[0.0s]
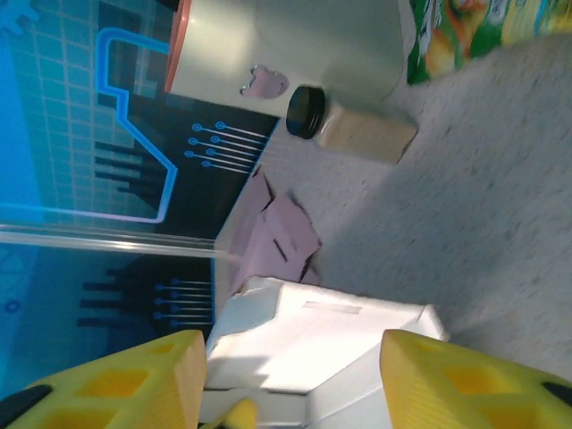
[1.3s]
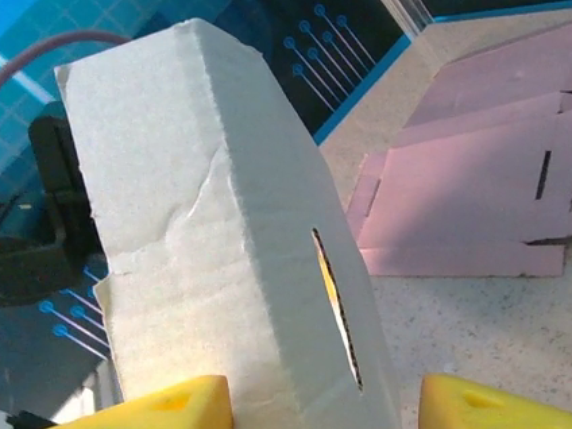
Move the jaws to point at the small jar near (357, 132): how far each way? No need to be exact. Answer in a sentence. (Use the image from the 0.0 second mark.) Slide 2 in right and 0 in up.
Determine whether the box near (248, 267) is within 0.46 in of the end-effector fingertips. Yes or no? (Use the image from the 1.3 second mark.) No.
